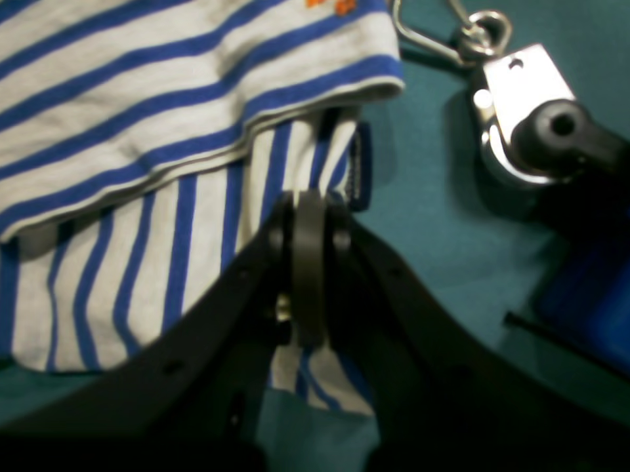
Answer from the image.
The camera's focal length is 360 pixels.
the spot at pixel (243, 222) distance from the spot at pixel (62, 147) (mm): 71
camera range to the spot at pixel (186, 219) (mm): 136
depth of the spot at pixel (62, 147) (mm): 131
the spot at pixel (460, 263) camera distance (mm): 137
